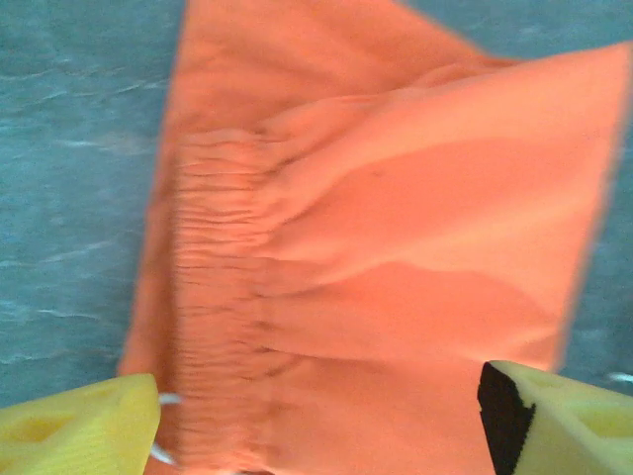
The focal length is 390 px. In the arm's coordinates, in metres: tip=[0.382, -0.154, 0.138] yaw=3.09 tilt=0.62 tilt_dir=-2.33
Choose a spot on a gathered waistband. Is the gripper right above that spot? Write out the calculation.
Gathered waistband: at (212, 298)
Going straight down, the gripper lands at: (237, 319)
Gap right in the image ≈ -0.011 m
Gap up in the image ≈ 0.010 m
Image right, in the arm's axes = (cos(yaw), sin(yaw)) = (cos(3.09), sin(3.09)) = (-0.999, 0.052)
Image up, in the arm's axes = (-sin(yaw), cos(yaw)) = (-0.052, -0.999)
Move = gap right × image right + gap up × image up = -0.011 × (-0.999, 0.052) + 0.010 × (-0.052, -0.999) = (0.010, -0.011) m
Goal = tip + move = (0.382, -0.154) + (0.010, -0.011) = (0.392, -0.165) m
Length of the move = √(0.010² + (-0.011)²) = 0.015 m
Lined up (within 0.02 m)? 0.015 < 0.02, so yes
